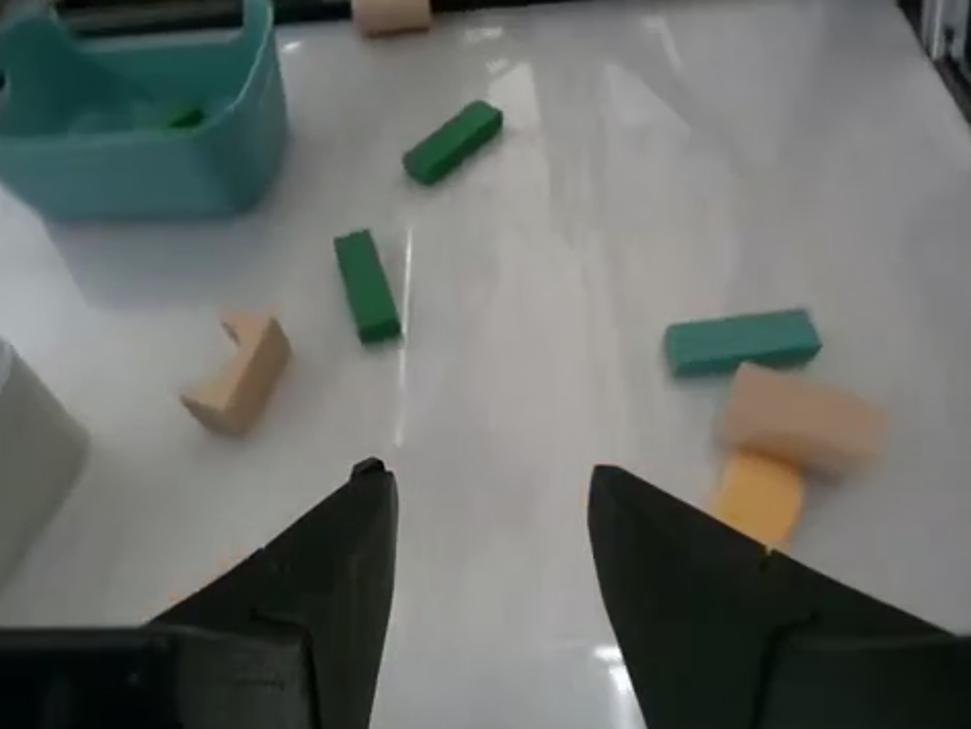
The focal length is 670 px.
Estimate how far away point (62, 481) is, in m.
0.354
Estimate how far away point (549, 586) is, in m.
0.304
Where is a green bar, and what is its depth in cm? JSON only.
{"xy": [372, 304], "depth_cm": 38.1}
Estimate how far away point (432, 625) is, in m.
0.301
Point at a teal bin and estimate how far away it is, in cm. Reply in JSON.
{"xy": [126, 99], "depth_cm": 52.3}
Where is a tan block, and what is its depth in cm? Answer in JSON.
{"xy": [791, 419], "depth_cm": 29.6}
